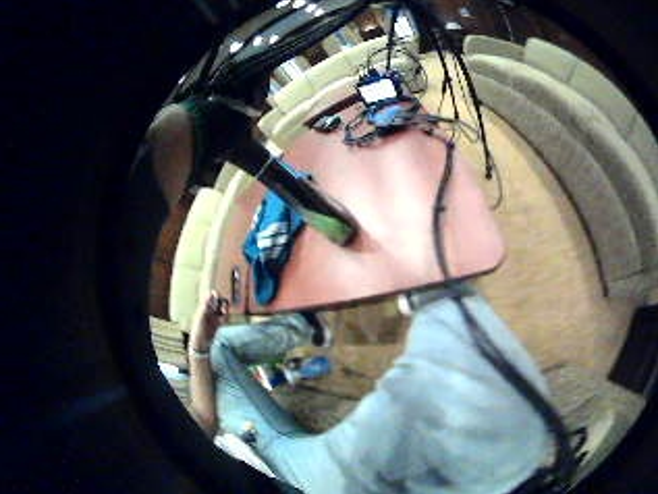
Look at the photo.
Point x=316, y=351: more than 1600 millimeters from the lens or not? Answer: Nope
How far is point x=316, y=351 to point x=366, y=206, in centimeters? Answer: The actual distance between point x=316, y=351 and point x=366, y=206 is close to 96.5 centimeters.
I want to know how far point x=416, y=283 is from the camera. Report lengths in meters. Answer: From where the picture was taken, point x=416, y=283 is about 0.175 meters away.
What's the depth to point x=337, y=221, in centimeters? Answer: In camera coordinates, point x=337, y=221 has a depth of 22.0 centimeters.
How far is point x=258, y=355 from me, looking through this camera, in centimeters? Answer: Seen from the camera, point x=258, y=355 lies at a depth of 53.1 centimeters.
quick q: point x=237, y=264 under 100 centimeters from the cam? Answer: Yep
